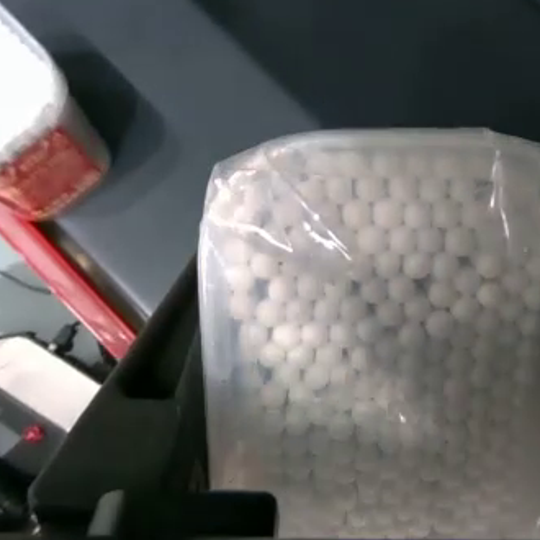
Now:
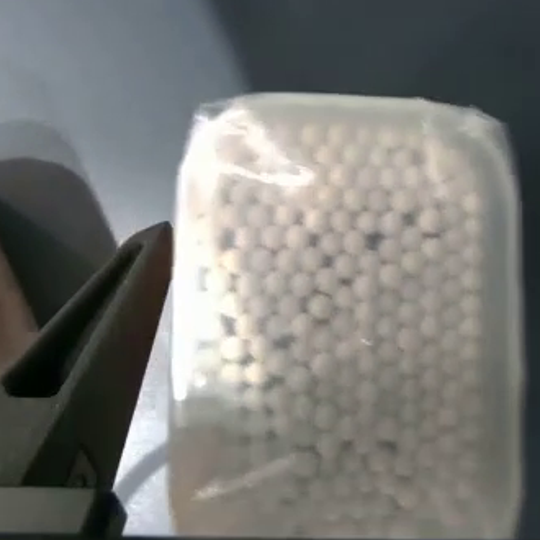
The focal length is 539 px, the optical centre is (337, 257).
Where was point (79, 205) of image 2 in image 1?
[100, 72]
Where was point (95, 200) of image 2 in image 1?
[108, 67]
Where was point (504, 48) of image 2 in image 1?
out of view
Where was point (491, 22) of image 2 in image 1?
out of view
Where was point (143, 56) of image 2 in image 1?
out of view
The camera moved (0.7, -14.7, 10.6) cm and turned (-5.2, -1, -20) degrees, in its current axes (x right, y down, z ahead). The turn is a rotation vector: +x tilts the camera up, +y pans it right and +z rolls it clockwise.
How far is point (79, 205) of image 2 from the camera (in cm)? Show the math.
Match in image 1: (100, 72)
Lens distortion: small
Without the rotation = (100, 72) rotated by (5.2, 1, 20) degrees = (190, -54)
Shift in y = -54 - 205 = -259 px
Pixels from centre = -54 - 257 = -311 px
Depth = (focal length * move down - pixels from centre * move ahead) / shift = (539 * (-14.7) - (-311) * 10.6) / (-259) = (-7923.3 - (-3296.6)) / (-259) = -4626.7 / (-259) = 17.9 cm
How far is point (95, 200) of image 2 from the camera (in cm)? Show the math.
Match in image 1: (108, 67)
Lens distortion: small
Without the rotation = (108, 67) rotated by (5.2, 1, 20) degrees = (199, -57)
Shift in y = -57 - 200 = -257 px
Pixels from centre = -57 - 257 = -314 px
Depth = (focal length * move down - pixels from centre * move ahead) / shift = (539 * (-14.7) - (-314) * 10.6) / (-257) = (-7923.3 - (-3328.4)) / (-257) = -4594.9 / (-257) = 17.9 cm
